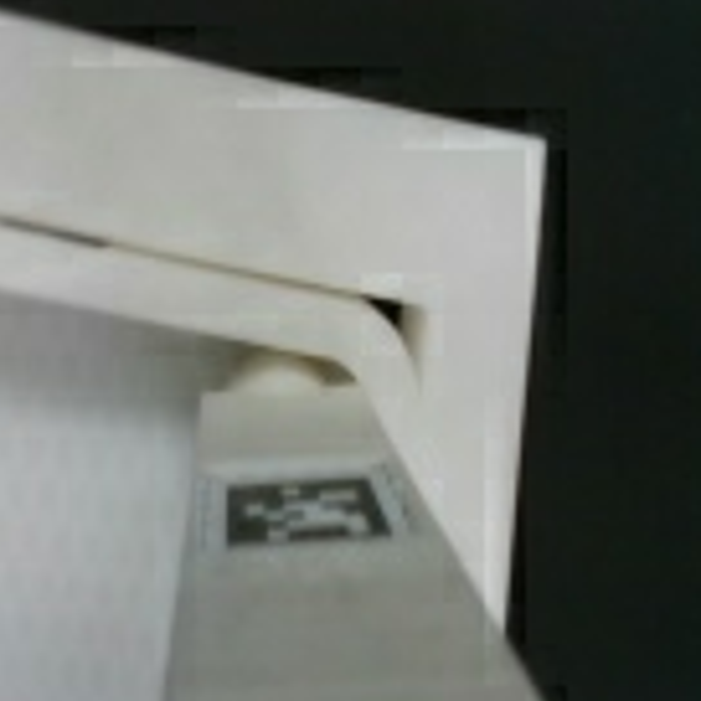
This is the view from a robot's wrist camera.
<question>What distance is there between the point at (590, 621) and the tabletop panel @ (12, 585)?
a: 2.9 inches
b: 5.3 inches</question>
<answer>b</answer>
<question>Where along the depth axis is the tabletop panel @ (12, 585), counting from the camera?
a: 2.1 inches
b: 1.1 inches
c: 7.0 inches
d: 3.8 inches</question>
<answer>c</answer>
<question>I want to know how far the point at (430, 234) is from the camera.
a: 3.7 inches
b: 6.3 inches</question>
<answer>b</answer>
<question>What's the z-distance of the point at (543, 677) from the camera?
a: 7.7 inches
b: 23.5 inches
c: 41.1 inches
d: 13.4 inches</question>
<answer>a</answer>
